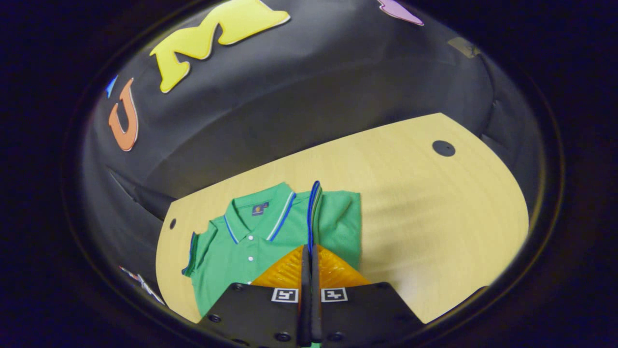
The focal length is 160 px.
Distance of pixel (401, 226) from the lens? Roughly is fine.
~0.18 m
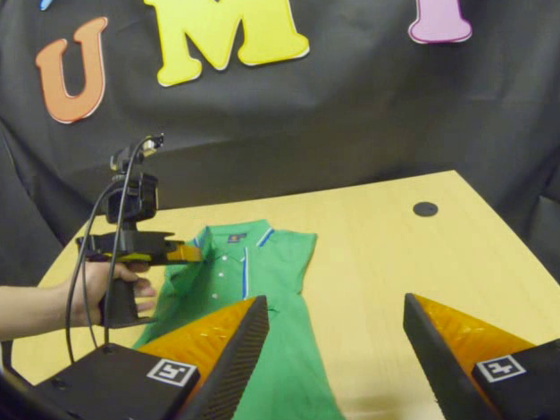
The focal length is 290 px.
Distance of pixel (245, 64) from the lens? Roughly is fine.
~0.53 m
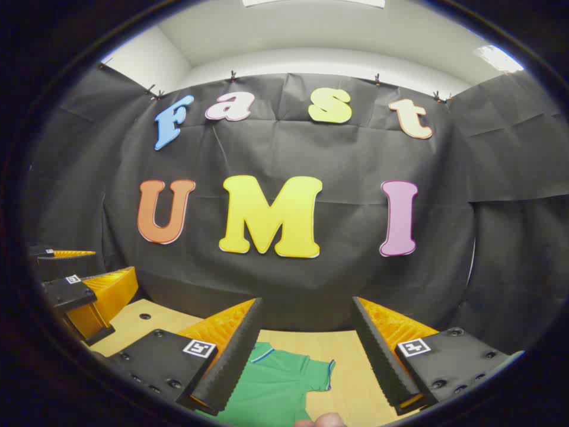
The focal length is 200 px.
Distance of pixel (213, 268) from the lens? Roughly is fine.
~0.63 m
